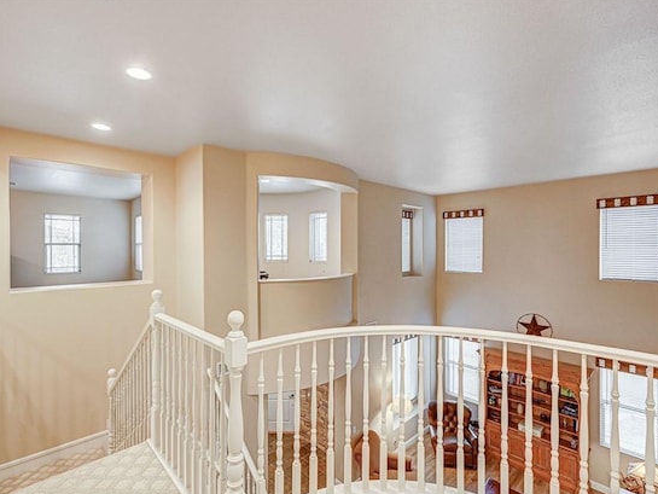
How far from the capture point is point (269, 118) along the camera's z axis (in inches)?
121

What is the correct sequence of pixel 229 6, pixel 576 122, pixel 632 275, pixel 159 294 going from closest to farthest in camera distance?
pixel 229 6 → pixel 159 294 → pixel 576 122 → pixel 632 275

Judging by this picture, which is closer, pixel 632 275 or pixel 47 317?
pixel 47 317

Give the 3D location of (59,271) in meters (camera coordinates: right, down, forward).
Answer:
(-5.84, 0.52, 7.14)

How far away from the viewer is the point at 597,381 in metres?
5.57

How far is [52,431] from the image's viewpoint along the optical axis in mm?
3341

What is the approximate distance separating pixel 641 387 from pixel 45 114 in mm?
8221

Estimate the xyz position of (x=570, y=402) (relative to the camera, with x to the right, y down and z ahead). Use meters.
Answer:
(3.80, 2.47, 5.72)

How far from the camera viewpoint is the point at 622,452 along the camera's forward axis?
5486 mm

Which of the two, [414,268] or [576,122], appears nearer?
[576,122]

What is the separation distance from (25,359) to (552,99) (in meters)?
5.21

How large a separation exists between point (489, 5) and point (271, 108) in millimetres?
1668

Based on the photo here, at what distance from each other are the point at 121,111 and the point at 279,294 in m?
2.52

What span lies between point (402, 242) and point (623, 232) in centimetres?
335

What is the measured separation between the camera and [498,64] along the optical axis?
2.27 metres

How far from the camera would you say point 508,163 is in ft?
15.9

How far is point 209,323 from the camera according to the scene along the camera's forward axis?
12.2 ft

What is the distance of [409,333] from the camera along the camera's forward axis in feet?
7.19

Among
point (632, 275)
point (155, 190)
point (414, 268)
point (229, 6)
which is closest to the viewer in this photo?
point (229, 6)

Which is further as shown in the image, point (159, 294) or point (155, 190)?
point (155, 190)

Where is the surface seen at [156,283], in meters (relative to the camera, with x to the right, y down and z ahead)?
(-2.10, 0.44, 4.06)

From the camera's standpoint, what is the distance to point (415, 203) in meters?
7.11

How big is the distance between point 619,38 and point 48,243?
29.8 feet
